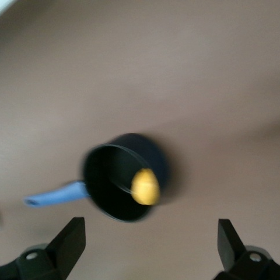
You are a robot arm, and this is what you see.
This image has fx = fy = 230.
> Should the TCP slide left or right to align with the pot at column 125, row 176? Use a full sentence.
In this image, the pot at column 125, row 176 sits on the gripper's left.
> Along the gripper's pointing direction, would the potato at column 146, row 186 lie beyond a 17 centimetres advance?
yes
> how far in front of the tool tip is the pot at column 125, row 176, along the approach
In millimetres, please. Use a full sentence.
To be level with the pot at column 125, row 176, the gripper must still advance 349 millimetres.
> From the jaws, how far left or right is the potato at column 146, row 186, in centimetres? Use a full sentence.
The lateral shift required before the jaws line up with the potato at column 146, row 186 is 3.0 centimetres left.
